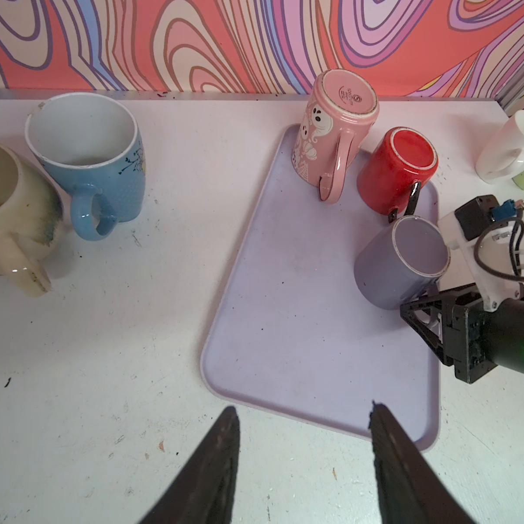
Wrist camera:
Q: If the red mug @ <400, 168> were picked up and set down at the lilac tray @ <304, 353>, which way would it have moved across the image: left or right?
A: left
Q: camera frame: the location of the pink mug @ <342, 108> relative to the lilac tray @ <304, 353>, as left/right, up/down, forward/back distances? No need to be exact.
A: 44mm to the right; 262mm up; 16mm forward
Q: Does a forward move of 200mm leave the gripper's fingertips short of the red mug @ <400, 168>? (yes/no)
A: yes
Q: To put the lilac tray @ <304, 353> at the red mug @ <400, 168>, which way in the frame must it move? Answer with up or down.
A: up
